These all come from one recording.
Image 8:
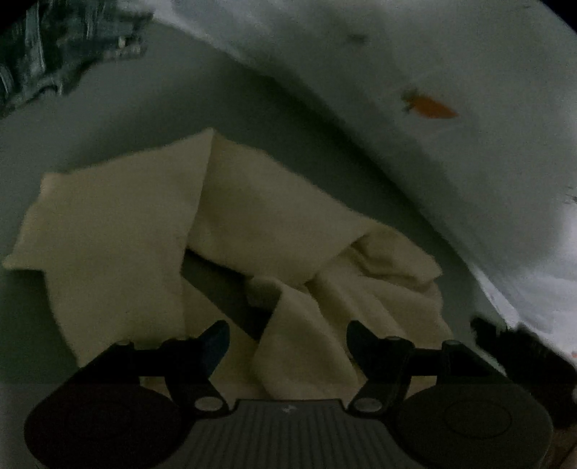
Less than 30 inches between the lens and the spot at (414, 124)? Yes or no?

yes

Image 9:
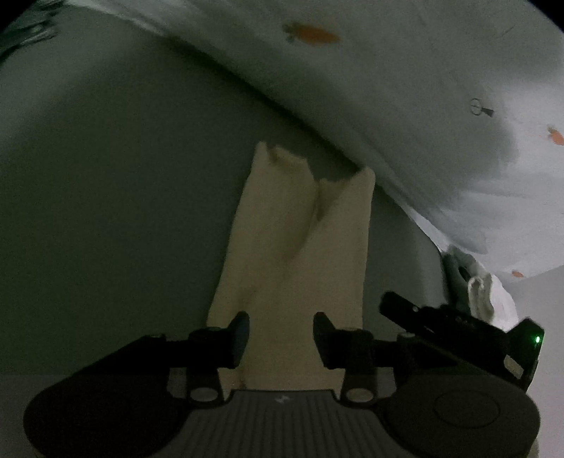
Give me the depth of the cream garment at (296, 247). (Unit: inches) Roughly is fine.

Estimated at 11 inches.

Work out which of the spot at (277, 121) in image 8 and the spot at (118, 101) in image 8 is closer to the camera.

The spot at (118, 101) in image 8.

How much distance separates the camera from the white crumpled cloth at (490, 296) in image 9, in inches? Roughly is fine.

18 inches, roughly.

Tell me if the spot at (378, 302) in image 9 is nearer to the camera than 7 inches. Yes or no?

no

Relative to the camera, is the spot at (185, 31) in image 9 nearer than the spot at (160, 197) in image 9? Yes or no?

no

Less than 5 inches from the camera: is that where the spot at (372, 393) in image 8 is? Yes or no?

yes

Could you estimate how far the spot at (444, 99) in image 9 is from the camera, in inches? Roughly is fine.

Somewhere near 11 inches.

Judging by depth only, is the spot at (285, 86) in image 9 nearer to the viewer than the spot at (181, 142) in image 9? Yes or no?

no

